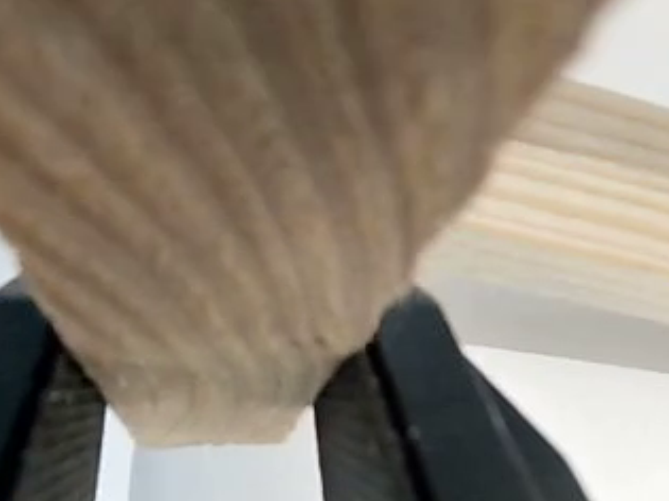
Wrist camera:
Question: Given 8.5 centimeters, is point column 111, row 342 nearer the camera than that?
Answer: Yes.

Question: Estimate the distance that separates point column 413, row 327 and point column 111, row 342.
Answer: 3.1 centimeters.

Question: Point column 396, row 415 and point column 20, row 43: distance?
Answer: 4.6 centimeters.

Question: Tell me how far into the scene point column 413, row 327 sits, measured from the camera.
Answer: 7.0 centimeters.

